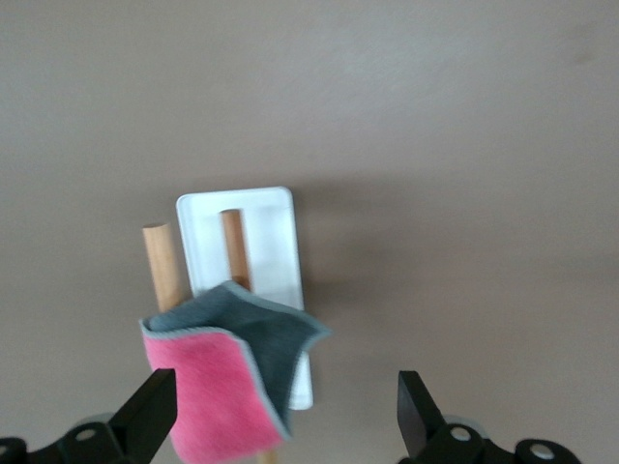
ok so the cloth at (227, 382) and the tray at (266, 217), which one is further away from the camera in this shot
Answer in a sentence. Comparing the cloth at (227, 382) with the tray at (266, 217), the object at greater depth is the tray.
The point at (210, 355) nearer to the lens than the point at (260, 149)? Yes.
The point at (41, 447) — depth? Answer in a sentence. The distance from the camera to the point at (41, 447) is 17.3 inches.
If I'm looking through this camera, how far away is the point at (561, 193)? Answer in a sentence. From where the picture was taken, the point at (561, 193) is about 13.3 inches away.
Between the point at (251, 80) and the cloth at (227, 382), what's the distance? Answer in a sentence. In the real scene, the point at (251, 80) and the cloth at (227, 382) are separated by 9.6 inches, point to point.
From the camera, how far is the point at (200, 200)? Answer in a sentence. Seen from the camera, the point at (200, 200) lies at a depth of 13.7 inches.
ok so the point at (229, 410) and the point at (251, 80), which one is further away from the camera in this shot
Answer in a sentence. Of the pair the point at (229, 410) and the point at (251, 80), the one farther out is the point at (251, 80).
